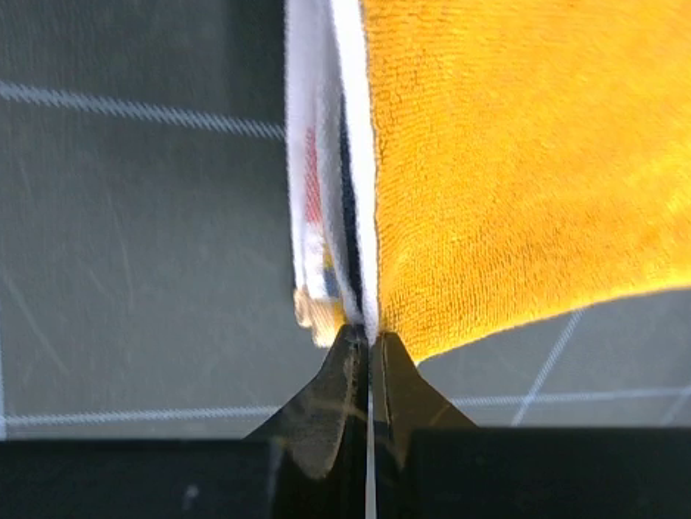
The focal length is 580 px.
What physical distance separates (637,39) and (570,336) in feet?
0.45

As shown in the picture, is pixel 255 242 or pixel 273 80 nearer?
pixel 273 80

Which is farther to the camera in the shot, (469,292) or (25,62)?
(469,292)

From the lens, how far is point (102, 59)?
13.8 centimetres

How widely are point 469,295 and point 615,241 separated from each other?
61 millimetres

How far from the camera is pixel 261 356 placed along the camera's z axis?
20.2 cm

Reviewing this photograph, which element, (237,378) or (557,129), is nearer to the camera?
(557,129)

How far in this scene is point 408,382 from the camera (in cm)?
10.4

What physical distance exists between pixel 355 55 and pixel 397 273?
5.8 cm

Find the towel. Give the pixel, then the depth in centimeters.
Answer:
[573, 134], 15.8 centimeters

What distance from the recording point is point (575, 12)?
13.8 centimetres

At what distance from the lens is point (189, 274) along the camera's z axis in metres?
0.18

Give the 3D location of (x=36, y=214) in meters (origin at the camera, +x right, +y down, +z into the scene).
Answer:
(-0.080, -0.012, 0.154)

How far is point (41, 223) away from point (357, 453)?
117mm

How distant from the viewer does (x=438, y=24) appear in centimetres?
12.9

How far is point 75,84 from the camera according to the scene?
0.14m

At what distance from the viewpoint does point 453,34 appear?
0.430ft

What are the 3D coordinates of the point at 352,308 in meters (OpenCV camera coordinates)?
(0.002, 0.012, 0.141)
